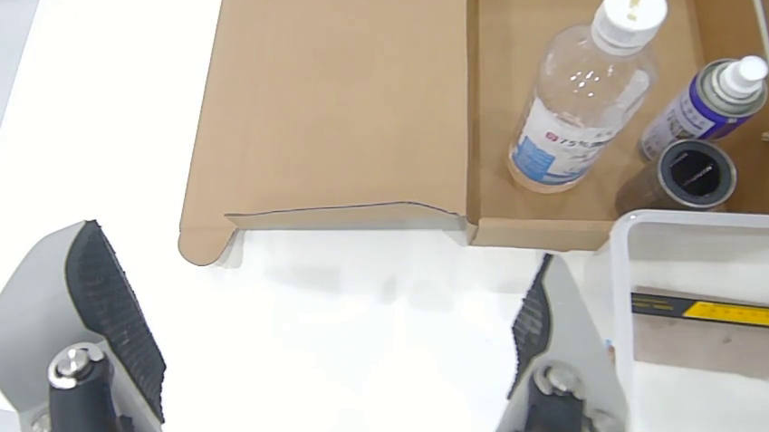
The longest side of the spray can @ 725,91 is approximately 10.8 cm.
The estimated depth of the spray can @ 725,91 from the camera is 26.4 cm.
